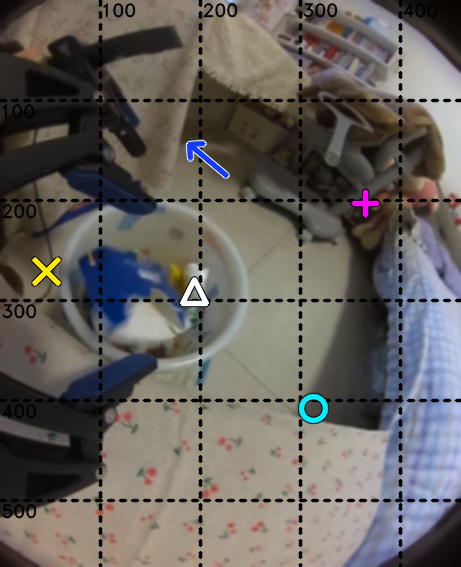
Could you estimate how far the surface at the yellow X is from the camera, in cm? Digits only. 43.2
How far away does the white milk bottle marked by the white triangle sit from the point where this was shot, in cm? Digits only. 25.8
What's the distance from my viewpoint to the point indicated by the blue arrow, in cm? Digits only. 105.3
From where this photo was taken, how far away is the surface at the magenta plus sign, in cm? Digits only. 114.0
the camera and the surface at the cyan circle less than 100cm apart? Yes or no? yes
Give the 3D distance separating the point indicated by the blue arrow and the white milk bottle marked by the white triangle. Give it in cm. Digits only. 113.9
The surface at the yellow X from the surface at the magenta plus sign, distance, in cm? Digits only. 169.9
